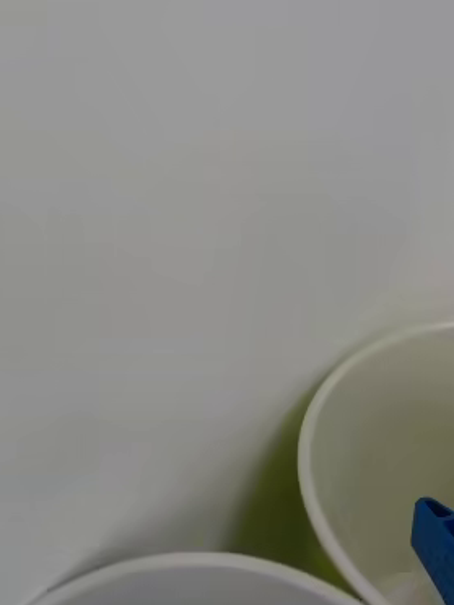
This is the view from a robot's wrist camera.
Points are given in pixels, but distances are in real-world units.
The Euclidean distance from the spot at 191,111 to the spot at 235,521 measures 21.6 cm.
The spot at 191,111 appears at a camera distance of 22.2 cm.
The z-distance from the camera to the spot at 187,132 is 22.4 cm.
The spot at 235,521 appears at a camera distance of 33.7 cm.
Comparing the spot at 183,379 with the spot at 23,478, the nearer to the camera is the spot at 23,478.
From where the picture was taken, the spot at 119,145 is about 20.5 cm away.
